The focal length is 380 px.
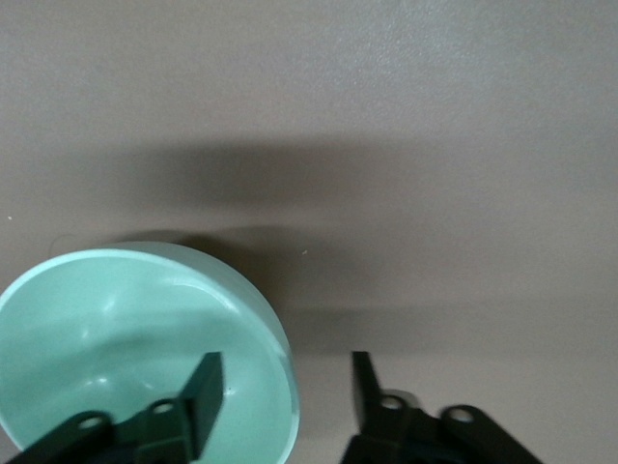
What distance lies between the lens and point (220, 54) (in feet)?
0.535

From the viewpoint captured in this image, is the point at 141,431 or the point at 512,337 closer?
the point at 141,431

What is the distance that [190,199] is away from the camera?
18.4 cm

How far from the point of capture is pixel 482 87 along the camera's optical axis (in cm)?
15.9

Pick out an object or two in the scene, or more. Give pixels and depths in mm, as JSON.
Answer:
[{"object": "green bowl", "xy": [116, 338], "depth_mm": 199}]

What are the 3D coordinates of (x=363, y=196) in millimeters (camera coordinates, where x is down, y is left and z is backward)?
(-17, -25, -178)

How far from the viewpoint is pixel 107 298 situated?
0.191 m

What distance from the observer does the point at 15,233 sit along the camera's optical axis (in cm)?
19.7

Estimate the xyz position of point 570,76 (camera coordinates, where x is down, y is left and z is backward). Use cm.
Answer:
(-6.6, -10.9, -15.6)

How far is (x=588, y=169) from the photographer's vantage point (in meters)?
0.166

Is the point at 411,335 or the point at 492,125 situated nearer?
the point at 492,125

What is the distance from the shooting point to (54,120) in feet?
0.581

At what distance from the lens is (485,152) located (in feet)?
0.550

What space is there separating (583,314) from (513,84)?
12.1cm

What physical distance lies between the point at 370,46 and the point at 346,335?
0.141 meters

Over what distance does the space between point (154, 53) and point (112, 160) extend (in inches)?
2.16

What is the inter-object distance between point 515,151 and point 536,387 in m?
0.130

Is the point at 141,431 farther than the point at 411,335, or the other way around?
the point at 411,335
